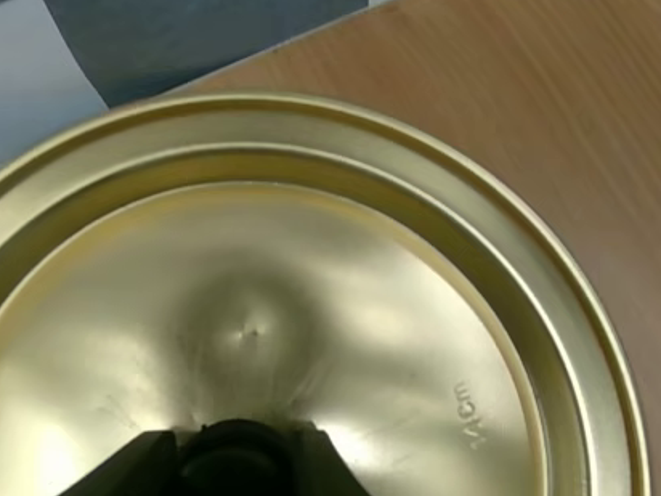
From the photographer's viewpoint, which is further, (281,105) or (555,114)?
(555,114)

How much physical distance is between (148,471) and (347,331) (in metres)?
0.056

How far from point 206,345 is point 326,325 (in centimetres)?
2.8

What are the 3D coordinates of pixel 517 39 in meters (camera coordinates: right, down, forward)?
(0.103, -0.115, 0.359)

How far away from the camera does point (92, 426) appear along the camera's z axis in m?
0.135

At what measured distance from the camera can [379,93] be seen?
34.5 cm

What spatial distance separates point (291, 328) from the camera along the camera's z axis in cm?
14.2

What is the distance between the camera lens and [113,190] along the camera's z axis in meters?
0.139

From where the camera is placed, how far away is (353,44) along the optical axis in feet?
1.159

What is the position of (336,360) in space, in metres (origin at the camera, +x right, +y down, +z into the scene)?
(0.001, 0.026, 0.141)

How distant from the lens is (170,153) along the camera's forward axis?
136 mm

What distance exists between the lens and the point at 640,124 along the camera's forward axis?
13.63 inches

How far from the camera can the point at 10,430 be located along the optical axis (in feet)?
0.439

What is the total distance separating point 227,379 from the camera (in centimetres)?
14.0

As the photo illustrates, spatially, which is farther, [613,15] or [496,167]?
[613,15]

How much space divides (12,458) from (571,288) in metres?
0.128

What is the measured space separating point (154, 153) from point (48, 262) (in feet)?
0.116

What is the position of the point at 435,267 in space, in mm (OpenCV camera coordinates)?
(24, 5, 144)

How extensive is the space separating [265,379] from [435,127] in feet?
0.761

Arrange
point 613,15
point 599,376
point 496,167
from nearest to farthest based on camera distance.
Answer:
point 599,376
point 496,167
point 613,15

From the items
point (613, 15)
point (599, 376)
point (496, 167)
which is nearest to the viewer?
point (599, 376)

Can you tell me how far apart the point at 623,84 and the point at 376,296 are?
27.6 centimetres

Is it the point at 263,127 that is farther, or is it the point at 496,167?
the point at 496,167
